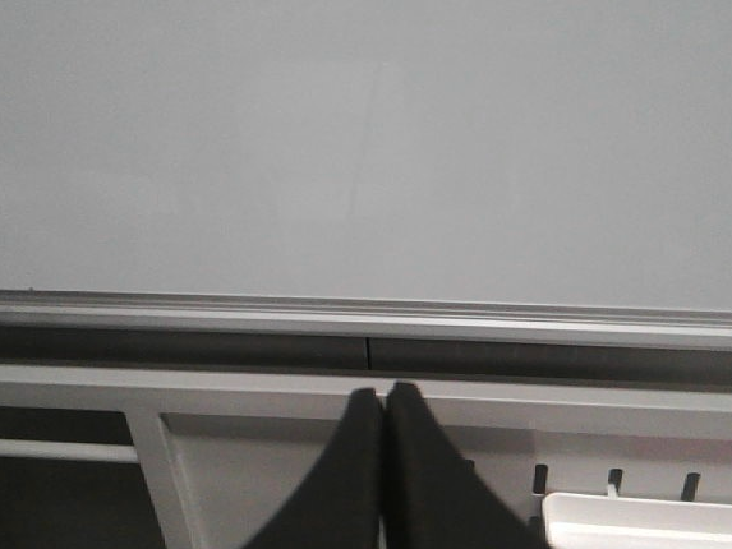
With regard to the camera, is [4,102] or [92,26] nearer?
[92,26]

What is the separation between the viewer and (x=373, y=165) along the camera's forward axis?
0.271 metres

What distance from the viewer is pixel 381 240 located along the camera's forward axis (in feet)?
0.945

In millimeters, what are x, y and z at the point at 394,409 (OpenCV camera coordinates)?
(5, 22, 101)

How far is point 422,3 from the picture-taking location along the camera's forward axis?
0.784ft

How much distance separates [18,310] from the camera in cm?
33.1

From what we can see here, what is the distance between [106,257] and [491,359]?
19.7cm

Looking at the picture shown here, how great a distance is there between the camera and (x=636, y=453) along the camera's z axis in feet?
1.096

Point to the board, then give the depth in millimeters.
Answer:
(383, 123), 262 millimeters

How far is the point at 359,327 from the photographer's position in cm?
30.4

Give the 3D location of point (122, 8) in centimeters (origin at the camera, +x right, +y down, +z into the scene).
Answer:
(-9.8, -10.7, 25.4)

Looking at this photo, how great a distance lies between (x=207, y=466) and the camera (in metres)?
0.382

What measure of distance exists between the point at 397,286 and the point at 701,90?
0.151 m

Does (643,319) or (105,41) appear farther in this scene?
(643,319)

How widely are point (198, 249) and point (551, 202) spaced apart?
0.543ft

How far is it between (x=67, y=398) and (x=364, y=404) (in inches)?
12.12

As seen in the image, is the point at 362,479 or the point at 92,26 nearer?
the point at 362,479

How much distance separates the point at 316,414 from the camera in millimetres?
336
